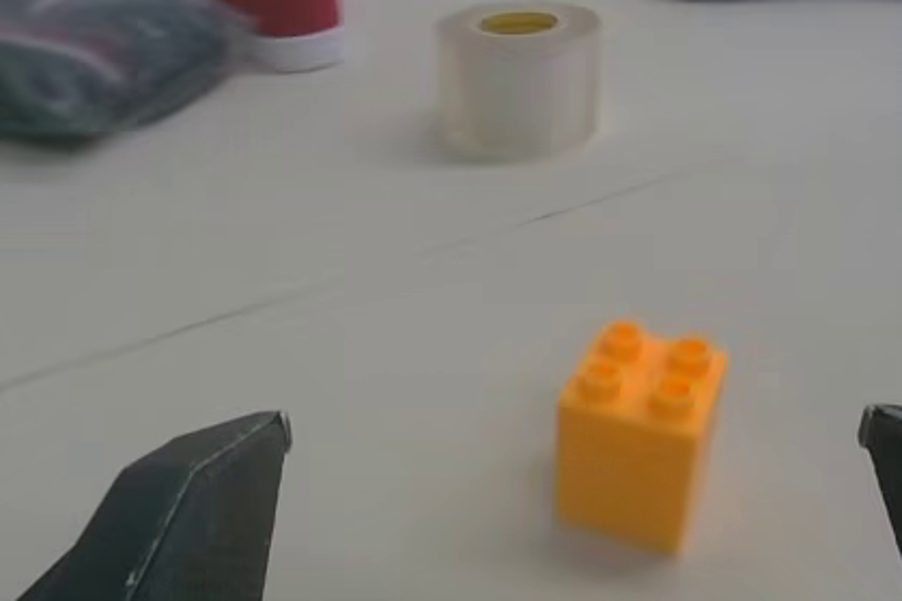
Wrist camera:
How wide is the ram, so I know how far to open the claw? I don't see the ram anywhere in the frame.
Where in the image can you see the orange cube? (642, 434)
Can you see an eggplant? Nope.
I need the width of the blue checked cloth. I don't see any blue checked cloth in this image.
